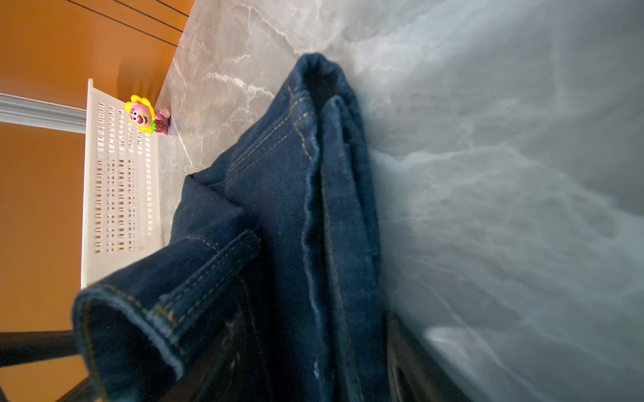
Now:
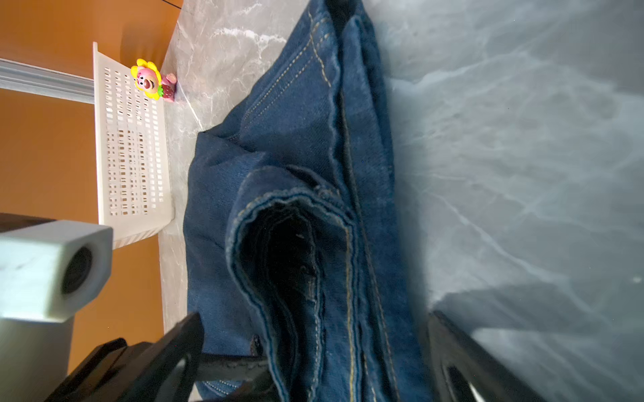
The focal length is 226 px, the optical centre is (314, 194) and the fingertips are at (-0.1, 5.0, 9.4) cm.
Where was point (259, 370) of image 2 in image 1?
out of view
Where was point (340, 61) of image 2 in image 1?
[320, 140]
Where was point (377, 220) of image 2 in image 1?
[360, 315]
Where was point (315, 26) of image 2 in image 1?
[293, 103]
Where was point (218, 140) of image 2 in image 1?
[203, 189]
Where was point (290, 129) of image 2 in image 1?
[272, 192]
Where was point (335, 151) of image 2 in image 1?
[307, 236]
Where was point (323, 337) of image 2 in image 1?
out of view
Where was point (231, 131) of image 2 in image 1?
[218, 177]
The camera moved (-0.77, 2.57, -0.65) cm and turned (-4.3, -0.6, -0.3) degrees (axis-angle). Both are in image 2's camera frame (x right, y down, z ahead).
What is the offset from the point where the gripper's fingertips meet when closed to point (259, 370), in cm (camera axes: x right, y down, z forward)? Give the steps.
Match in image 1: out of view, so can't triangulate
Depth by eye: about 12.3 cm
Right of the camera: about -3.0 cm
Down from the camera: about 9.0 cm
Offset = (right, down, depth) - fingertips = (-3.0, 9.0, 12.3) - (-0.1, 5.0, 9.4) = (-2.9, 4.0, 2.9) cm
Is that point where the fingertips would close? no
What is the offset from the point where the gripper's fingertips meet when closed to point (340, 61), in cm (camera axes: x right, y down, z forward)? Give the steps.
Match in image 1: (320, 140)
Lens distortion: small, but non-square pixels can throw off triangulation
Depth by eye: about 9.7 cm
Right of the camera: about 1.1 cm
Down from the camera: about -5.4 cm
Offset = (right, down, depth) - fingertips = (1.1, -5.4, 9.7) - (-0.1, 5.0, 9.4) = (1.2, -10.4, 0.3) cm
Is that point where the fingertips would close? no
